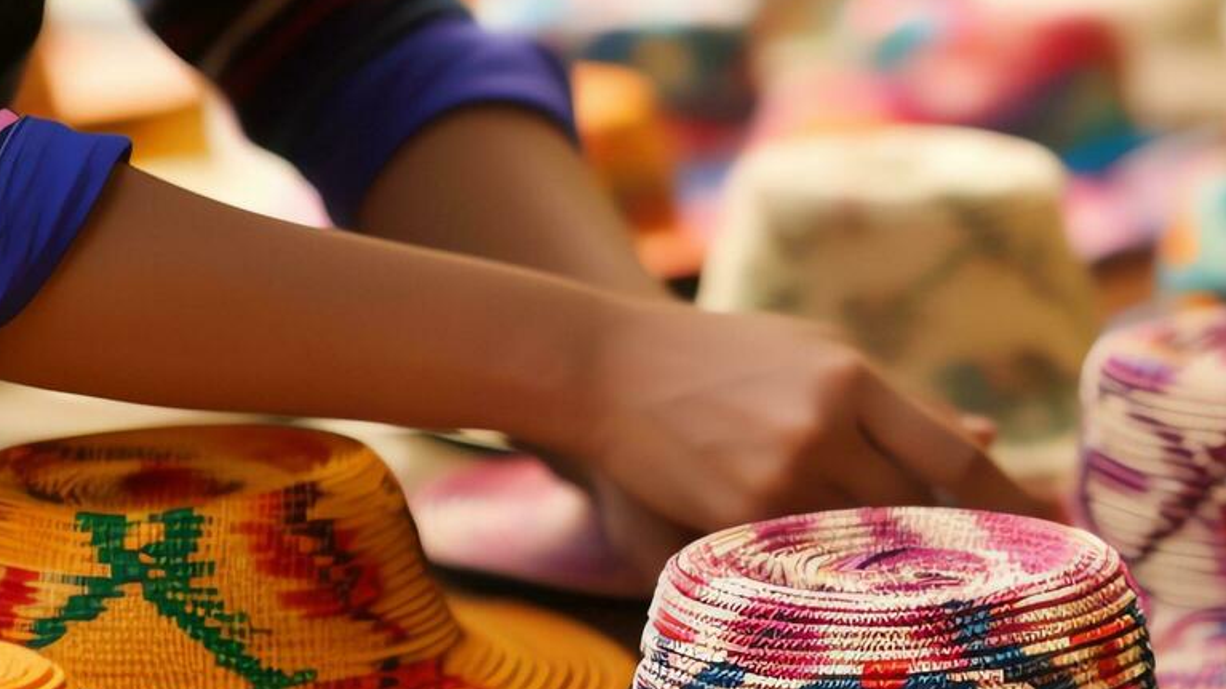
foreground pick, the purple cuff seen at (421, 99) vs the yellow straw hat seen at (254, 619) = yellow straw hat
